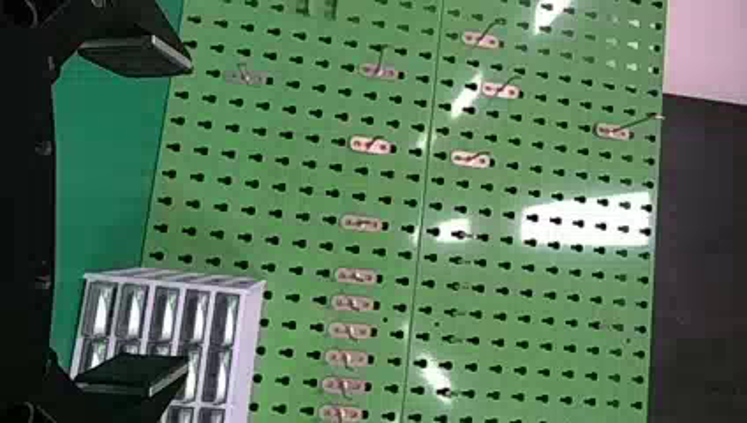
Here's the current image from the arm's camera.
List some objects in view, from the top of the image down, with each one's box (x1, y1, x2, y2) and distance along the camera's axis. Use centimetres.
green metal pegboard: [144, 0, 664, 423], 73.8 cm
white plastic drawer cabinet: [72, 268, 264, 423], 53.5 cm

